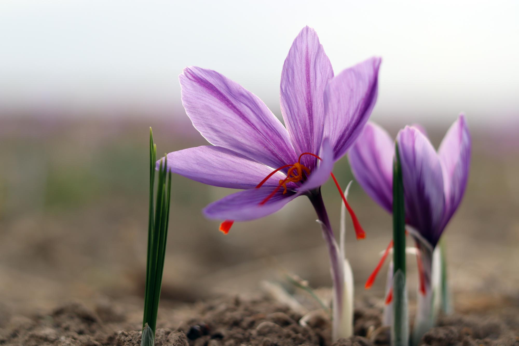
Query: Find the depth of the second crocus flower located at x=420, y=189. Report lengths in cm. A rough figure will do. Spell it out.
Result: eighteen centimetres
Query: Which one is more in the foreground, the surface at x=364, y=176 or the narrow green shoot located at x=156, y=241?
Result: the narrow green shoot located at x=156, y=241
Query: how far away is the second crocus flower located at x=420, y=189 from the narrow green shoot located at x=156, y=241
Report lengths in cm. A rough figure will do. Spell it out.
Result: seven centimetres
